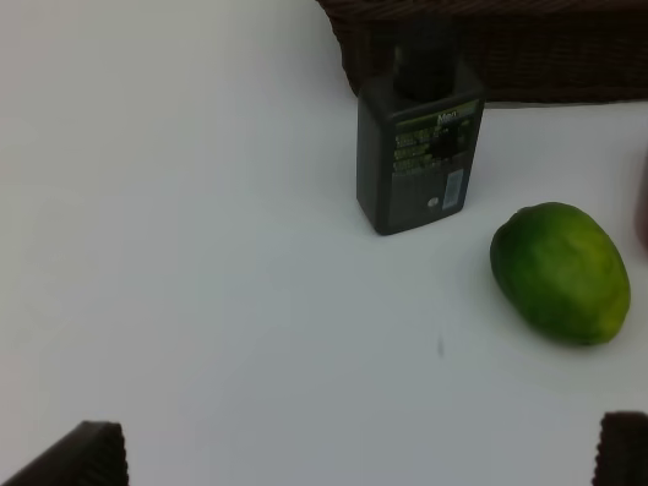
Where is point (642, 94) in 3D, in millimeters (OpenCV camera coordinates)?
(193, -90, 453)

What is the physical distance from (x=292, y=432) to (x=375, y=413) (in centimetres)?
3.8

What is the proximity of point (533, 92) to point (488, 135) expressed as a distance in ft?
0.121

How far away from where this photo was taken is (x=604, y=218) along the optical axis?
40.7 cm

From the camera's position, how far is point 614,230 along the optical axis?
40.0 centimetres

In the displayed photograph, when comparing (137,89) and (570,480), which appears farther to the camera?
(137,89)

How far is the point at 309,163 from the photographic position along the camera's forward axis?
44.2cm

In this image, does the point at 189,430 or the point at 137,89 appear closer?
the point at 189,430

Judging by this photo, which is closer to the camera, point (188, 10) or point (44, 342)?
point (44, 342)

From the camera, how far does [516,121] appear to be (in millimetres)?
460

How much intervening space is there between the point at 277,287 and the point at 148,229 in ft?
0.273

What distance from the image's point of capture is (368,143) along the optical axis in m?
0.357

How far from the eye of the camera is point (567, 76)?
0.440 metres

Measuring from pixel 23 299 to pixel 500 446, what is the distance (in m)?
0.243

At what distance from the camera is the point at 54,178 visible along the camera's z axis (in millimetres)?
438

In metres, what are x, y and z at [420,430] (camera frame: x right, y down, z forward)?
(0.043, 0.083, 0.328)

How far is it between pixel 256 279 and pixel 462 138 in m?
0.126

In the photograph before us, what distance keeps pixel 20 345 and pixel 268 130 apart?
0.626 ft

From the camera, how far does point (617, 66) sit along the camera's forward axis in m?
0.432

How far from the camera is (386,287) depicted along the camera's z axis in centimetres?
38.0

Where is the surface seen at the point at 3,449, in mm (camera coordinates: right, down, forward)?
(-140, 90, 328)
